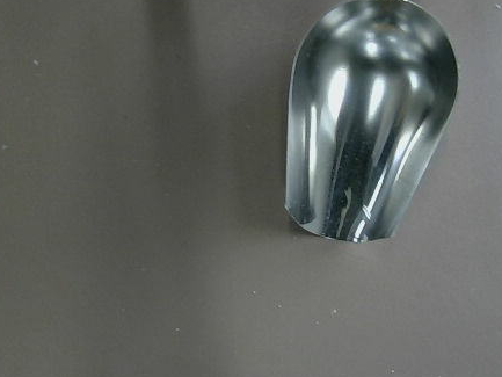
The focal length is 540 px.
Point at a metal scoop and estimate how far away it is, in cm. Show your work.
Pixel: (375, 78)
Endpoints: (294, 69), (456, 89)
Apparent size = √((456 − 294)² + (89 − 69)²) = 163 px
True size ≈ 9.6 cm
Depth = focal length × true size ÷ apparent size = 540 × 9.6 ÷ 163 = 31.8 cm
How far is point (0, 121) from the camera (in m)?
0.34
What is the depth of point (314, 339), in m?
0.35
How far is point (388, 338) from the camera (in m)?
0.35
